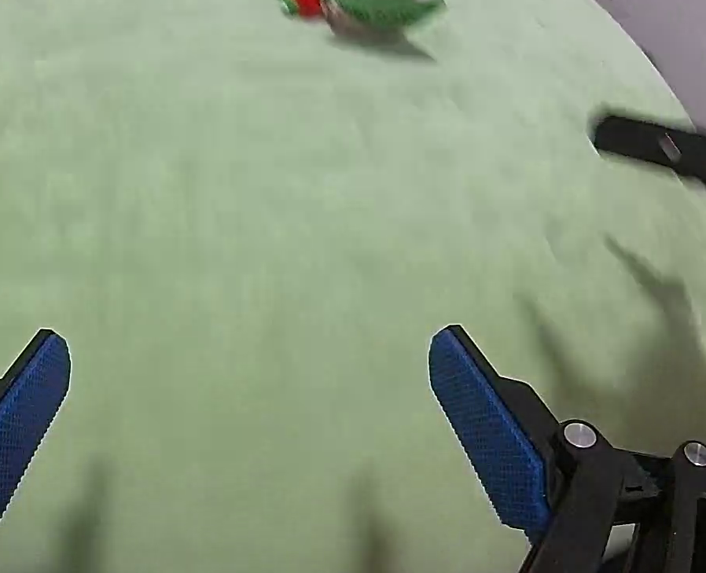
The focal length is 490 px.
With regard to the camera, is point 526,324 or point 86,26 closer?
point 526,324

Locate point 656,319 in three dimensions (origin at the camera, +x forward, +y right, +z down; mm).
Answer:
(259, 191, 28)

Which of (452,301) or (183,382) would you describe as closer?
(183,382)

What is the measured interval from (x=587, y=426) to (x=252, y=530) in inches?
4.95

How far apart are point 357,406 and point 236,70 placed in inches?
8.99

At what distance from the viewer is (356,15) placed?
334 mm

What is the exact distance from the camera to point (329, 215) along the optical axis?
24.0 cm

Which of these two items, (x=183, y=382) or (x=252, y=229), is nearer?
(x=183, y=382)

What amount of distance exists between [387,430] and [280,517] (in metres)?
0.054

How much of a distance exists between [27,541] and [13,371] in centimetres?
10.7

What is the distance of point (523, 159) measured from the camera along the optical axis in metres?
0.306

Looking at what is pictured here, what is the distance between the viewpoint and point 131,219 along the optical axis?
0.686 feet

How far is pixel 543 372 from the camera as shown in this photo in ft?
0.723

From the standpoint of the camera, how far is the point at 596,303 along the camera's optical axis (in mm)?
252

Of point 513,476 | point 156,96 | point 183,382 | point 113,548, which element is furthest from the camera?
point 156,96

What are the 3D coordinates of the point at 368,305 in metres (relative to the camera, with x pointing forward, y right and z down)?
(0.216, 0.007, 0.008)

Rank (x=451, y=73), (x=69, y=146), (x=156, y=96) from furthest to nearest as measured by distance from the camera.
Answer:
(x=451, y=73), (x=156, y=96), (x=69, y=146)

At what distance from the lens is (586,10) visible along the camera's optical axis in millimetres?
557

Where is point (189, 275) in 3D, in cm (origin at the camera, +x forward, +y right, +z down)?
(20.2, -7.0, -0.4)

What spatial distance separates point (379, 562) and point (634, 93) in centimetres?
50.2

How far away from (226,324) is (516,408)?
135 mm

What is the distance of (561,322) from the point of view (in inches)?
9.37

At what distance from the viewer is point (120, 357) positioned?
175 mm
